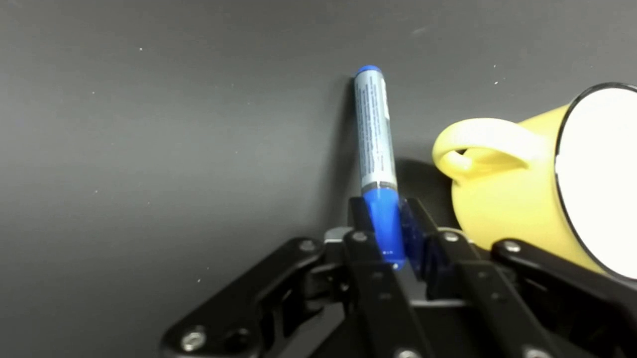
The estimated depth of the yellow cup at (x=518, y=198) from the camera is 19.5 cm.
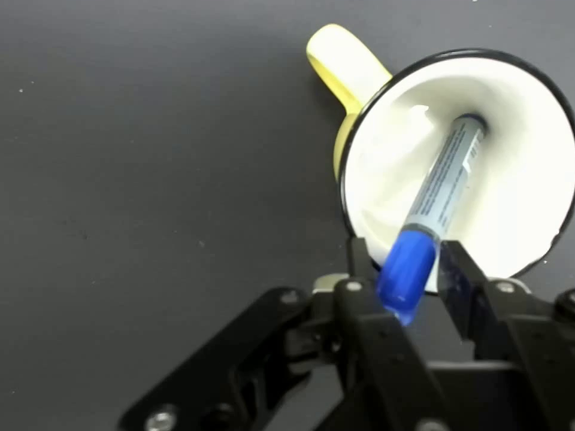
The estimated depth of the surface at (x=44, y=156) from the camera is 25.4 cm.
